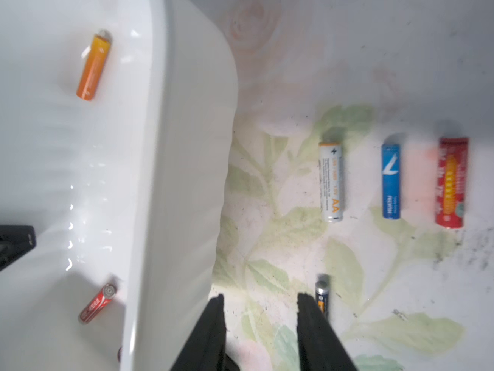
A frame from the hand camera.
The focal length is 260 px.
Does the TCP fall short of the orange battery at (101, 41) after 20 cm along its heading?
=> no
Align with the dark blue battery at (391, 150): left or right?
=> Going by the photo, right.
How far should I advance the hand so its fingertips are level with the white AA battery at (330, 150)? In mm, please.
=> 78 mm more.
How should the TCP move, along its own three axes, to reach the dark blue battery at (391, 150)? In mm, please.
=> Move 80 mm to the right, 25 mm up and 74 mm forward.
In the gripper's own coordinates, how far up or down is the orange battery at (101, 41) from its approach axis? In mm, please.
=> For the arm to point straight at the orange battery at (101, 41), its up/down shift in gripper coordinates is 76 mm up.
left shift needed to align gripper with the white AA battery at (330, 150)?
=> no
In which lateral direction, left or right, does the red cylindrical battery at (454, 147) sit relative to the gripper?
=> Confirmed: right.
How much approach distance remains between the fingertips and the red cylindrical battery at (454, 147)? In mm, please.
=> About 65 mm, forward only.
